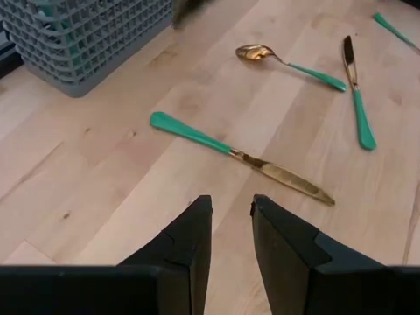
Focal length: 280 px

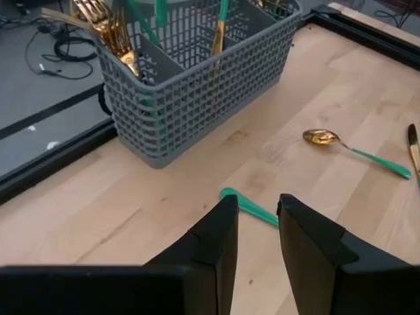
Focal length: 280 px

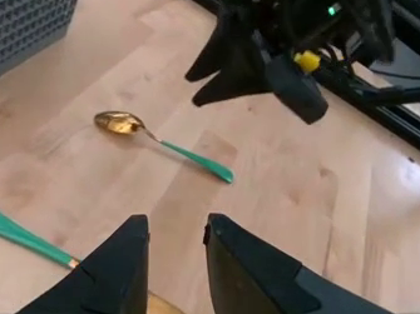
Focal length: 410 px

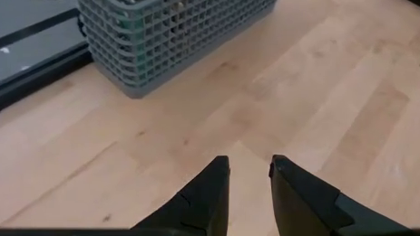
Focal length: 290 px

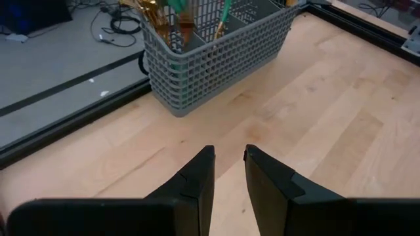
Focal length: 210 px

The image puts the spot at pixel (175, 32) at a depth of 31.2 cm.
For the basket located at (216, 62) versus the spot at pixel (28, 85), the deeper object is the spot at pixel (28, 85).
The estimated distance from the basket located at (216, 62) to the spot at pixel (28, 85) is 168.8 cm.
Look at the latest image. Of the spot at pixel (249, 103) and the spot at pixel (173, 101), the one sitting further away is the spot at pixel (249, 103).
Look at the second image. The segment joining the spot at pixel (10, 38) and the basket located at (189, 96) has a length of 226.1 cm.
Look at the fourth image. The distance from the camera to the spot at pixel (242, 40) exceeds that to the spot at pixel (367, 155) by 9.5 cm.
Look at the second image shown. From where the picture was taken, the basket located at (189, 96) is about 33.6 cm away.
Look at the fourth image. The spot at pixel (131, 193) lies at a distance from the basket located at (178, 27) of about 18.4 cm.
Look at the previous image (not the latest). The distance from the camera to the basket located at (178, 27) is 33.0 cm.
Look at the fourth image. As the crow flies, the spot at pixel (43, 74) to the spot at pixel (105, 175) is 14.4 cm.
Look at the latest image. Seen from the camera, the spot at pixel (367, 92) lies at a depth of 45.9 cm.
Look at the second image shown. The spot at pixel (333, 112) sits 47.4 cm from the camera.
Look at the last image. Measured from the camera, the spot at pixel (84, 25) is 190.3 cm away.
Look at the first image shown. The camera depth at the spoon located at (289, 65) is 41.4 cm.
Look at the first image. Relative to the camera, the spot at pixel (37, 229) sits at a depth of 24.4 cm.
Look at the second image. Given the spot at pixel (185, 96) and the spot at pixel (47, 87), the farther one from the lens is the spot at pixel (47, 87).
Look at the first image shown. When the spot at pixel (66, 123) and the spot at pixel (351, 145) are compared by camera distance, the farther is the spot at pixel (351, 145).
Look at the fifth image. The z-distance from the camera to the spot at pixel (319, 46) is 55.1 cm.
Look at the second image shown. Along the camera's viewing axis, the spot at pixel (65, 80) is 179.2 cm out.
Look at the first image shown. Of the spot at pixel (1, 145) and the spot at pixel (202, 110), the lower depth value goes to the spot at pixel (1, 145).
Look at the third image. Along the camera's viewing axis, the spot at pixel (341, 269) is 46.3 cm out.
